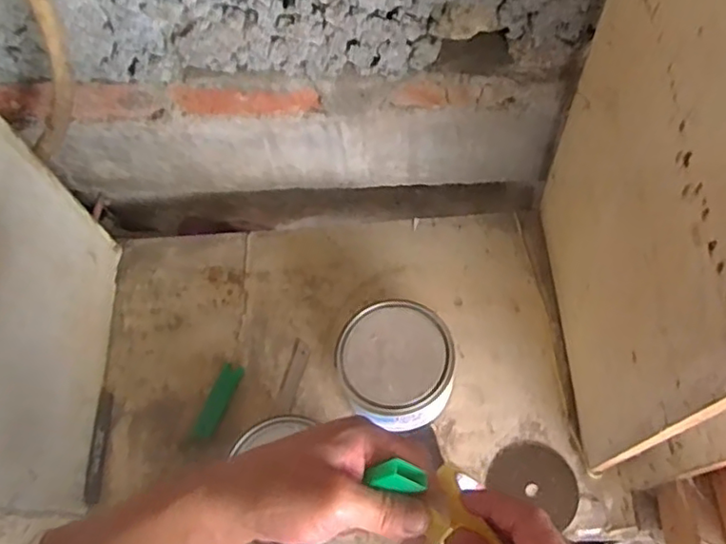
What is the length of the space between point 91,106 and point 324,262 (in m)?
0.33

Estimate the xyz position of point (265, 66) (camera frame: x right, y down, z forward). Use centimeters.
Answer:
(-10.0, -21.8, 67.6)

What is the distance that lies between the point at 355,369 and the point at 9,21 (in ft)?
1.59

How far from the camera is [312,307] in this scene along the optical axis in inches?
31.99

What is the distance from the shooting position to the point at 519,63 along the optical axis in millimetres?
663

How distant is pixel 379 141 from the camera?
0.79m

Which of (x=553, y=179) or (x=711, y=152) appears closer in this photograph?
(x=711, y=152)

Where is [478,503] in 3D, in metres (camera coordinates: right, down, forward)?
(0.063, 0.124, 0.321)

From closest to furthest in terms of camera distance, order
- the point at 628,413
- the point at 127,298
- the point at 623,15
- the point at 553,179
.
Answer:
the point at 623,15 < the point at 628,413 < the point at 553,179 < the point at 127,298

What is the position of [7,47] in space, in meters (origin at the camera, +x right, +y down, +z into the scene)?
(-0.358, -0.228, 0.670)

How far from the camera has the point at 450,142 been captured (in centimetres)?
78.7

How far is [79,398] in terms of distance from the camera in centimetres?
71.5

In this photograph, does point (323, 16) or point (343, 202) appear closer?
point (323, 16)

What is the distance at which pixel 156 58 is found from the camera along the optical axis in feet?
2.23

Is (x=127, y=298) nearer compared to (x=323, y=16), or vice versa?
(x=323, y=16)

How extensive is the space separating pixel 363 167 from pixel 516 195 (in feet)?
0.81

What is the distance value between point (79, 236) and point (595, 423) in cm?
63.7

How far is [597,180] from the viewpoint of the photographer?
0.59m

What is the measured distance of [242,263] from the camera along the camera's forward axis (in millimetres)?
852

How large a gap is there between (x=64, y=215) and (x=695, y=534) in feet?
2.46

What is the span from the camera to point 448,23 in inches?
25.16

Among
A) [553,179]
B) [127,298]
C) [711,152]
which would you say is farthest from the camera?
[127,298]

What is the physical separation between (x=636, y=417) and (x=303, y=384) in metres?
0.40
